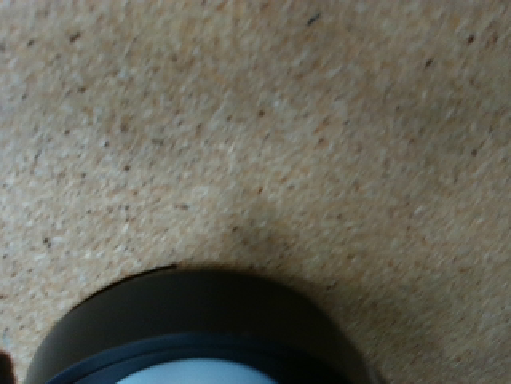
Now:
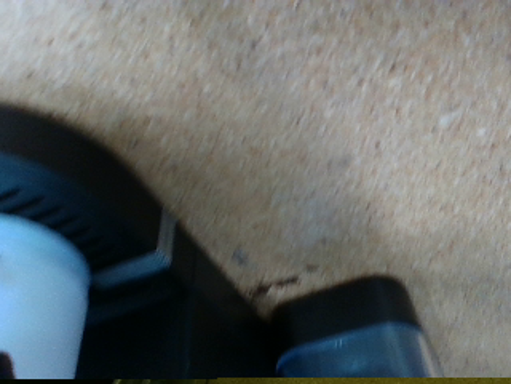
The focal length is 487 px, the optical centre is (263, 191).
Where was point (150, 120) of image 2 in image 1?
[351, 262]
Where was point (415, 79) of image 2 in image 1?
out of view
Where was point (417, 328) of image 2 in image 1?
out of view
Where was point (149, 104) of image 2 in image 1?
[351, 245]
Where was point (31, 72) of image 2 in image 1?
[231, 235]
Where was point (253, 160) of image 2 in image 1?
[461, 285]
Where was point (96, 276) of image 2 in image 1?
out of view
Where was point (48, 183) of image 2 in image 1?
[275, 359]
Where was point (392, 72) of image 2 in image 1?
out of view
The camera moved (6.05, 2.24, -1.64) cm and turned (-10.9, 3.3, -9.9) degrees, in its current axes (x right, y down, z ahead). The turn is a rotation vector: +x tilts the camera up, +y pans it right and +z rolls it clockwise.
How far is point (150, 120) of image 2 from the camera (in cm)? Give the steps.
Same point in image 1: (351, 262)
Lens distortion: small
Without the rotation = (351, 262) rotated by (10.9, -3.3, 9.9) degrees = (316, 180)
Disparity in x = 316 − 150 = 166 px
Pixels from centre = 316 − 263 = 53 px
Depth = (focal length × move right − pixels from centre × move ahead) / disparity = (487 × 6.05 − 53 × (-1.64)) / 166 = (2946.35 − (-86.92)) / 166 = 3033.27 / 166 = 18.3 cm
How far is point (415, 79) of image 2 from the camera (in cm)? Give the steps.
Same point in image 1: out of view, so can't triangulate
Estimated depth ≈ 17.8 cm
